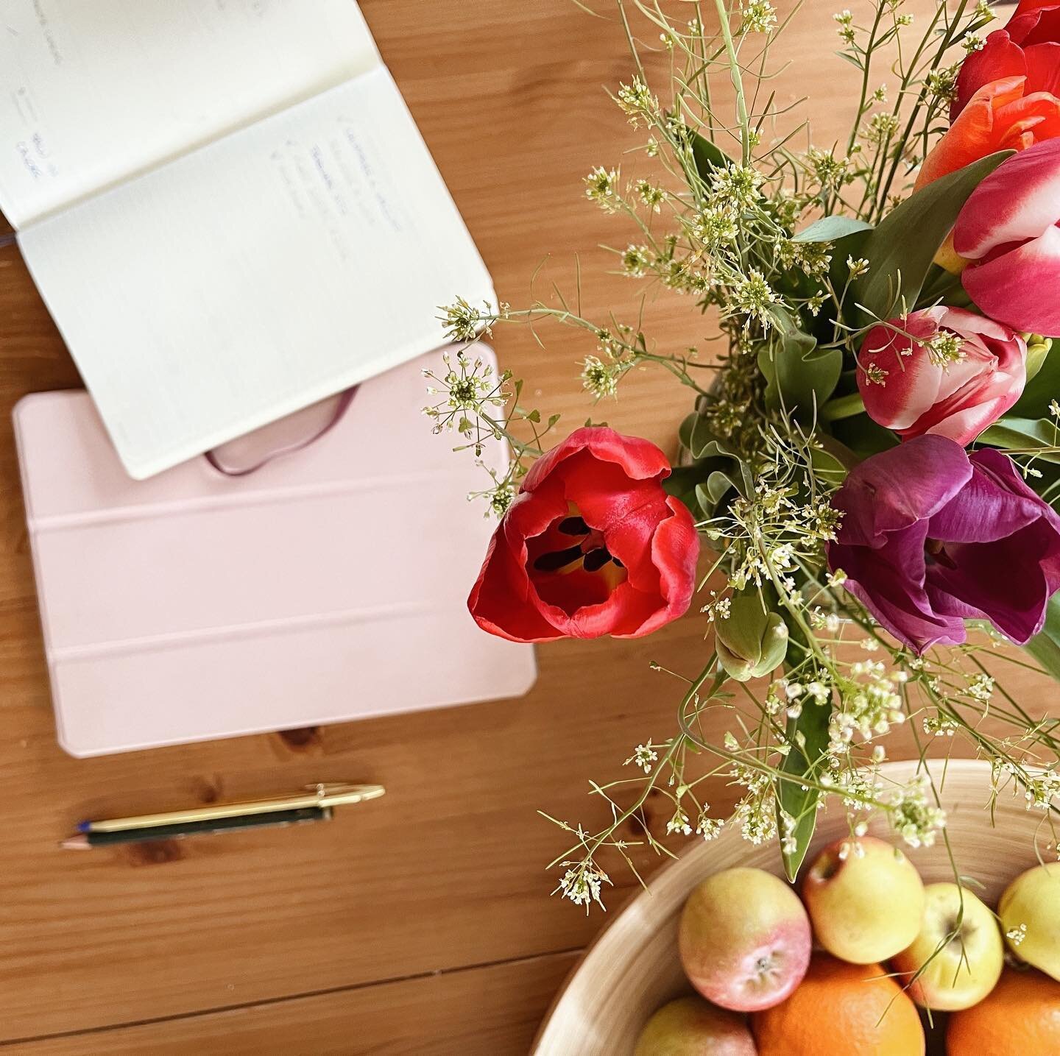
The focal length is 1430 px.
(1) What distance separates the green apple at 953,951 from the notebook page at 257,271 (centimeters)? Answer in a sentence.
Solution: The straight-line distance between the green apple at 953,951 and the notebook page at 257,271 is 46.8 centimetres.
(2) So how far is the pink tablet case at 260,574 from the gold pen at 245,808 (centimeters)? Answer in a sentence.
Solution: Taking depth into account, the pink tablet case at 260,574 and the gold pen at 245,808 are 11.8 centimetres apart.
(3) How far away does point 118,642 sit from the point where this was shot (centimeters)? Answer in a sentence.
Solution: Seen from the camera, point 118,642 lies at a depth of 71.3 centimetres.
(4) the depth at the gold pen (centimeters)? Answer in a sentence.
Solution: From the look of it, the gold pen is 72.0 centimetres from the camera.
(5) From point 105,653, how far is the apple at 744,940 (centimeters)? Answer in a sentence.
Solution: The distance separating point 105,653 and the apple at 744,940 is roughly 33.9 centimetres.
